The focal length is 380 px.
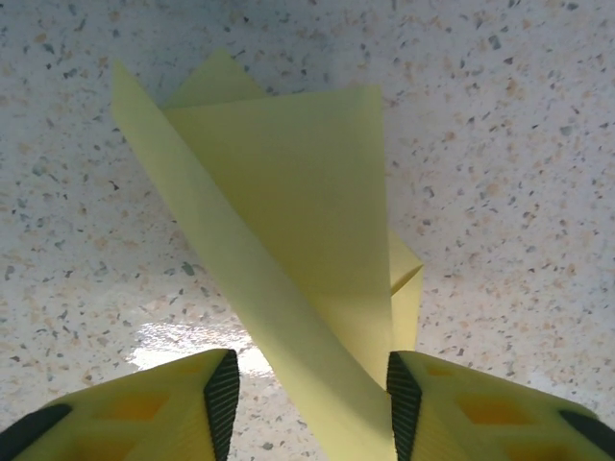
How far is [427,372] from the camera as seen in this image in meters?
0.077

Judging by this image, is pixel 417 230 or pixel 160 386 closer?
pixel 160 386

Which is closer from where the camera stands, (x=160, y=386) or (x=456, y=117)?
(x=160, y=386)

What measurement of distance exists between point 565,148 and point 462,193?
41mm

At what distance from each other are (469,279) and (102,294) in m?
0.127

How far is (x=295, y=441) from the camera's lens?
140 mm

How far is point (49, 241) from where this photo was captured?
0.115 metres

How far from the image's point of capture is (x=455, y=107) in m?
0.123

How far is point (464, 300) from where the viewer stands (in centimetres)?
13.7

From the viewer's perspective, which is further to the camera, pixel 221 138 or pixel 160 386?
pixel 221 138

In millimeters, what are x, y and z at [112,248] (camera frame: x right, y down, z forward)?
(-62, 6, 118)

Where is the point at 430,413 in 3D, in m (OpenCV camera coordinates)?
(0.021, 0.031, 0.063)

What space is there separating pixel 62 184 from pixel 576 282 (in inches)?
7.19

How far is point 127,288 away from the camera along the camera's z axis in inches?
4.77

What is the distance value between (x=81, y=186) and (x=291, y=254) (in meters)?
0.068

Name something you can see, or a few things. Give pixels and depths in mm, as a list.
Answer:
- paper plane (289, 212): 116 mm

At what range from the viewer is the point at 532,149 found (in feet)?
0.423

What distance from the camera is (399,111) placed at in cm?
12.1
